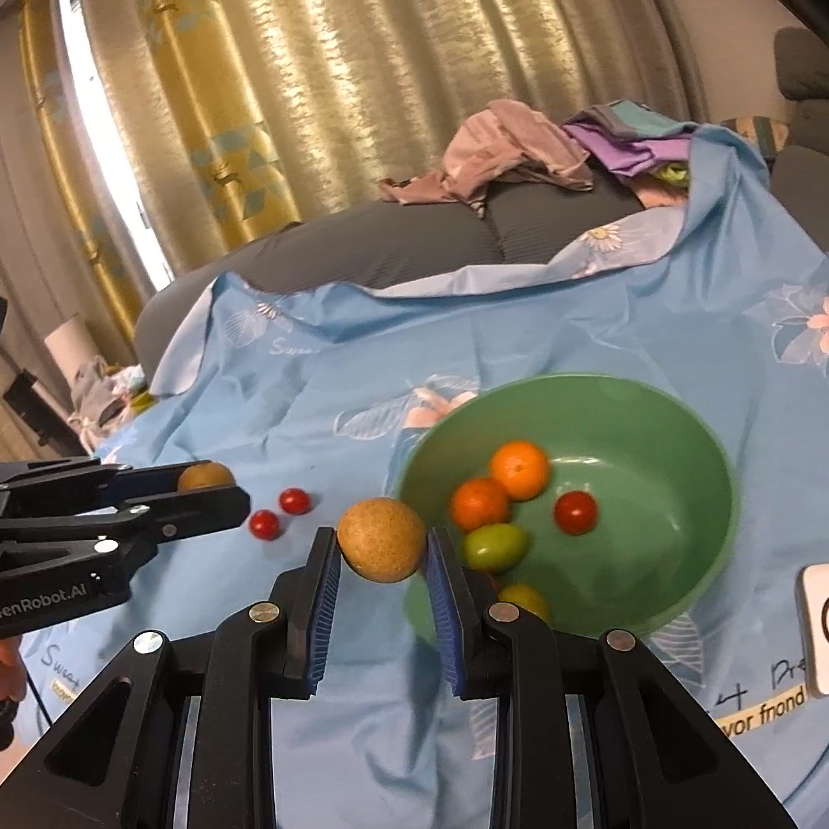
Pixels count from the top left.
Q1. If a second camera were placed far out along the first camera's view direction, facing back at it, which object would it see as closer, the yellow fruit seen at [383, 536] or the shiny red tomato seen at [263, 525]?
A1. the shiny red tomato

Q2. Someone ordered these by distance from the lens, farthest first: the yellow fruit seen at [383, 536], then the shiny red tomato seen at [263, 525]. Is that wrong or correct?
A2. wrong

